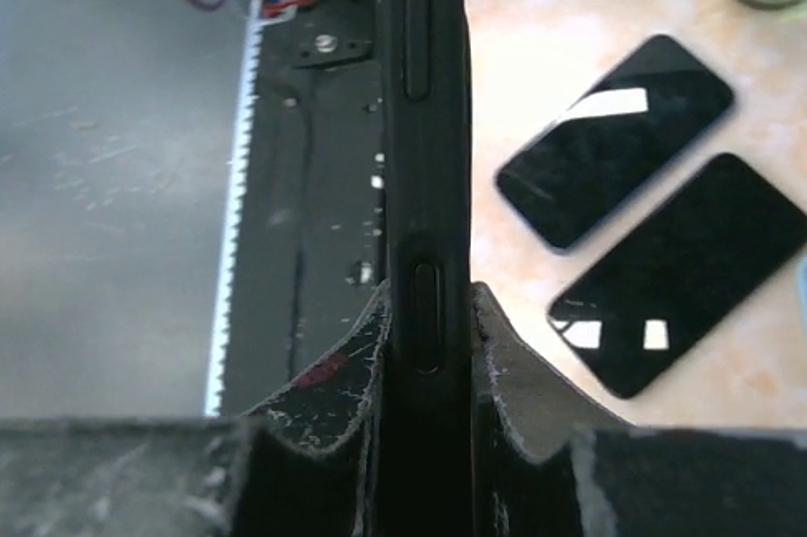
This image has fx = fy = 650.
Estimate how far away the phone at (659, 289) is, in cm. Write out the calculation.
Real size ≈ 14.6 cm
Opposite edges: (581, 360), (774, 188)
Size in the image = sqrt((774 - 581)^2 + (360 - 188)^2) = 259 px
Depth = focal length * real size / size in the image = 650 * 14.6 / 259 = 36.6 cm
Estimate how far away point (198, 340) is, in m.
0.47
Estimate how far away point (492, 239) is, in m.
0.42
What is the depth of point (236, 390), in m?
0.45
